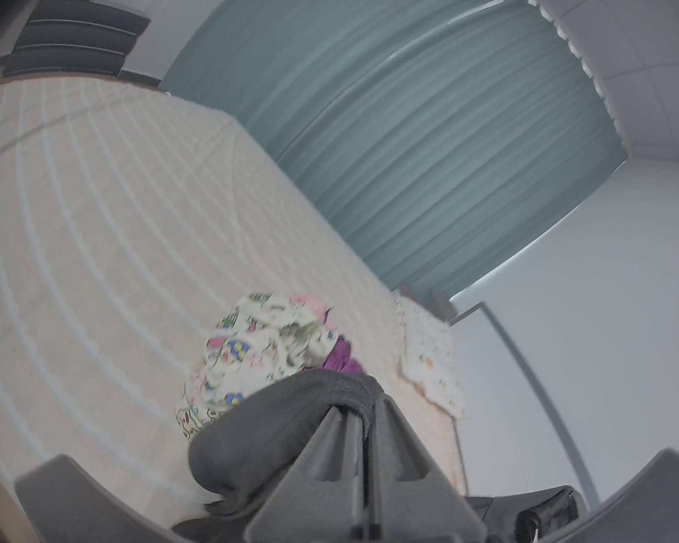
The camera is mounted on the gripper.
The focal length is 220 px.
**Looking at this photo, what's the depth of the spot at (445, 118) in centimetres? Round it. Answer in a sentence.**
Its depth is about 119 centimetres.

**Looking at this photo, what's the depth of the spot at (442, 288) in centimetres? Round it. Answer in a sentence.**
Its depth is about 168 centimetres.

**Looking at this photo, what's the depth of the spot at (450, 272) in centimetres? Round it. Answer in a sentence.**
Its depth is about 161 centimetres.

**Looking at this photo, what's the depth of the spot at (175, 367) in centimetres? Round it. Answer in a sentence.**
Its depth is about 28 centimetres.

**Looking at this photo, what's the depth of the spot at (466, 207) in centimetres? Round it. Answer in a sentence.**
Its depth is about 139 centimetres.

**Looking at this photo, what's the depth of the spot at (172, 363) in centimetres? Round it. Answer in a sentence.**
Its depth is about 28 centimetres.

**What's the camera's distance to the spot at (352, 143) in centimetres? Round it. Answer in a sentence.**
It's 139 centimetres away.

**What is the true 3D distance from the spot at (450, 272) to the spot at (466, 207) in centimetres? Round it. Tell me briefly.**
~52 centimetres

